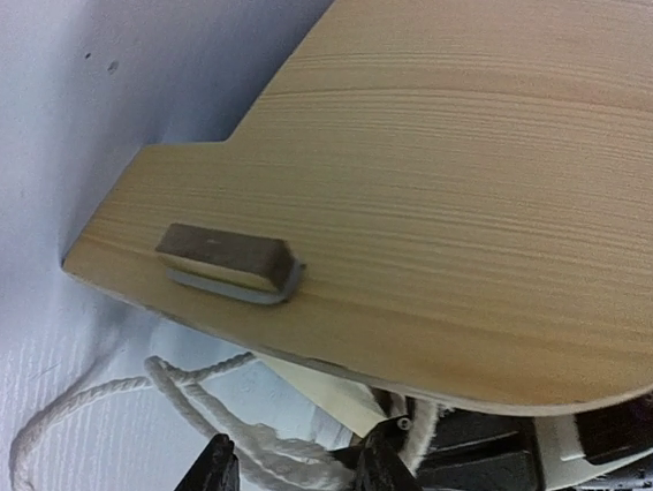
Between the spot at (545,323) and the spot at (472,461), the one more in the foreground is the spot at (545,323).
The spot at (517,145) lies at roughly 94 mm from the camera.
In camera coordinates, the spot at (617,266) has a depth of 69 mm.
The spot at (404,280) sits 82 mm from the camera.
